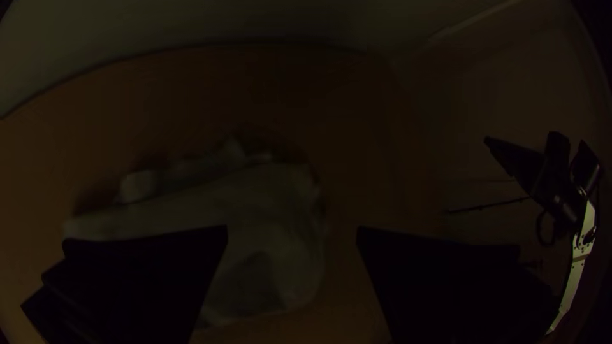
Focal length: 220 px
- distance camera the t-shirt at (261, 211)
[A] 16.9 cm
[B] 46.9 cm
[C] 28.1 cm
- [C]
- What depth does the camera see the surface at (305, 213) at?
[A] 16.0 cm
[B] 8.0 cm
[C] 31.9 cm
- [C]
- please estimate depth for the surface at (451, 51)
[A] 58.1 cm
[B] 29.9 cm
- [A]
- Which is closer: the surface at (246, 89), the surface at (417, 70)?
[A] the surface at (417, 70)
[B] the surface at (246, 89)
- [B]
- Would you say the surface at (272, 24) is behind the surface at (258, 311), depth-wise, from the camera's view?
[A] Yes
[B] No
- [A]
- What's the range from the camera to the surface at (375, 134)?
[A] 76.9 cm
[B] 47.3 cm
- [B]
